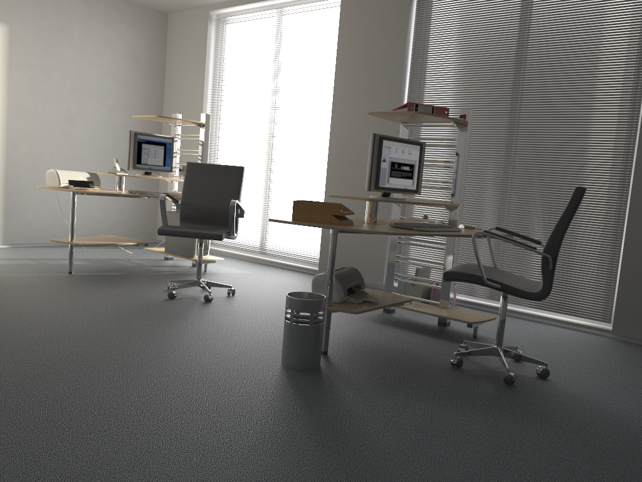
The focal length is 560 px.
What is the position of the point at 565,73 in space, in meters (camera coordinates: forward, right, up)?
(4.36, 1.92, 1.32)

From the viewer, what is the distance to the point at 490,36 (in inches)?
186

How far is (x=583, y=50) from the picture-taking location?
428 cm

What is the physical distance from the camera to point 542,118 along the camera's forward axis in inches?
177

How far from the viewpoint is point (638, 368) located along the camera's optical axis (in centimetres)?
339

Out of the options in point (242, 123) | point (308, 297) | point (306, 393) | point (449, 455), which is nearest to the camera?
point (449, 455)

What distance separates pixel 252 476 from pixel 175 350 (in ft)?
4.39

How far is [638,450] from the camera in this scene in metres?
2.22

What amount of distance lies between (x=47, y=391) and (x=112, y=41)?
5490mm

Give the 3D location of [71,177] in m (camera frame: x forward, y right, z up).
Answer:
(4.87, -2.18, 0.56)

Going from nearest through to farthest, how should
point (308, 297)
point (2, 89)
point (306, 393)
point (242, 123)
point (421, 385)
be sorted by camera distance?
point (306, 393) → point (421, 385) → point (308, 297) → point (2, 89) → point (242, 123)

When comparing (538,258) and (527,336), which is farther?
(538,258)

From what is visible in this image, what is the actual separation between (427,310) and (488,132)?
180 cm

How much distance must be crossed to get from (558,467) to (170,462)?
138cm

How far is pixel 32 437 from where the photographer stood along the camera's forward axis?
6.31 feet

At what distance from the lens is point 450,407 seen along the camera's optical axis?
8.26 ft

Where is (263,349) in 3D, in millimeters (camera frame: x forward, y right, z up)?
(3131, -323, -613)

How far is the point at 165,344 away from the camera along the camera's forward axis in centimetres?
308

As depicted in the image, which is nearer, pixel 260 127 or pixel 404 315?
pixel 404 315

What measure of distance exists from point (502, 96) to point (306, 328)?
9.69 ft

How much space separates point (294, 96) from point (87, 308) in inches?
137

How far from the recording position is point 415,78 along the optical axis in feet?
16.9

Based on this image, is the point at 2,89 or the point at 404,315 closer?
the point at 404,315
